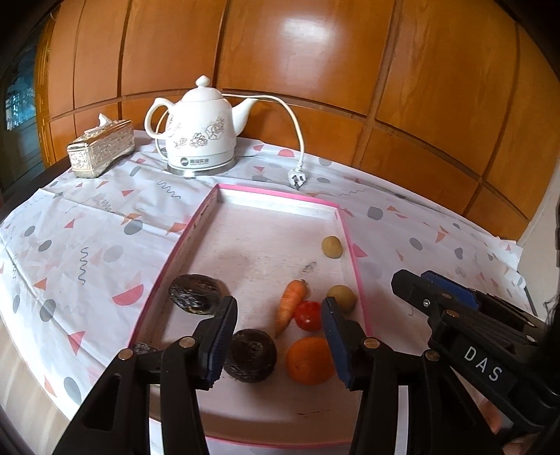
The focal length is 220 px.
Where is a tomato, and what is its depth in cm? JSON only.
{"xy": [308, 312], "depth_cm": 17.7}
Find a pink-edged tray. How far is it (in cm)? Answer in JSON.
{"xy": [253, 239], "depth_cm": 26.8}
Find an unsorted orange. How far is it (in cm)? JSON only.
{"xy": [310, 365], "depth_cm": 13.2}
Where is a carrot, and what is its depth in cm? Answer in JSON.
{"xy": [294, 294], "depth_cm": 19.3}
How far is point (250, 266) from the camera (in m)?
0.234
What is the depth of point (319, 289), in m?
0.225
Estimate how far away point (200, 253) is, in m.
0.236
